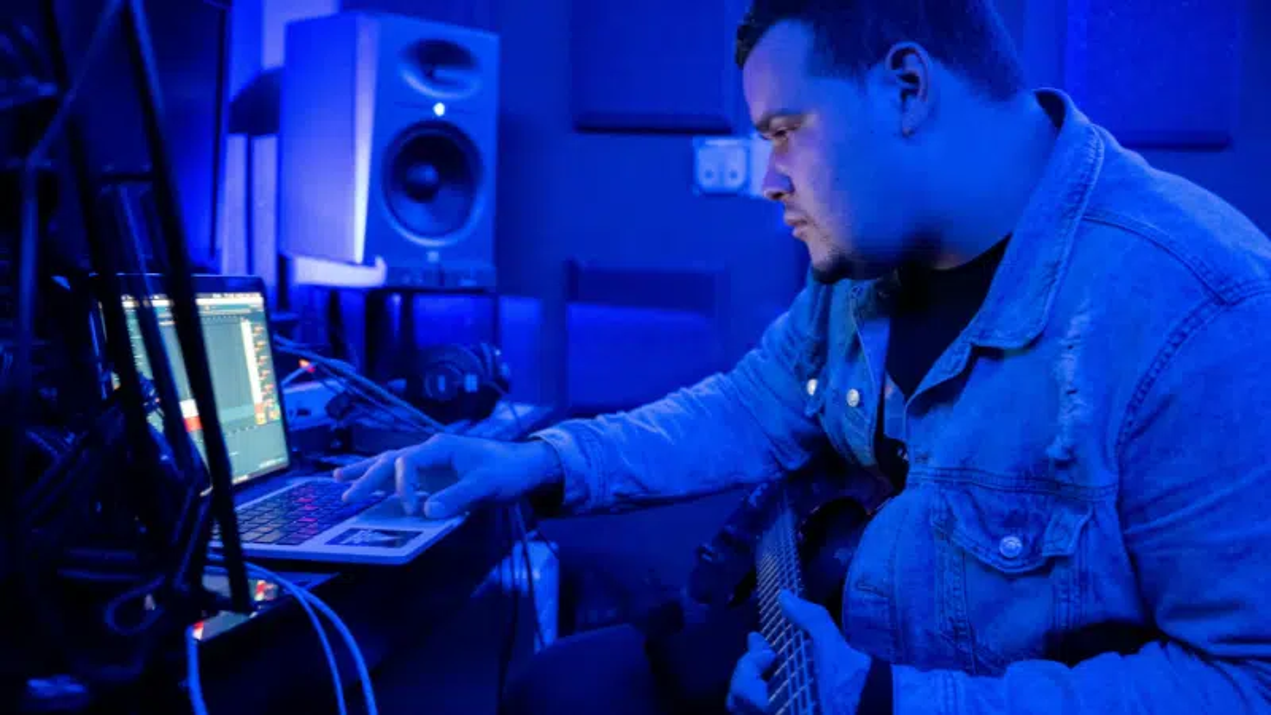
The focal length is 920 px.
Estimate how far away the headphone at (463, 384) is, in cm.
161.8
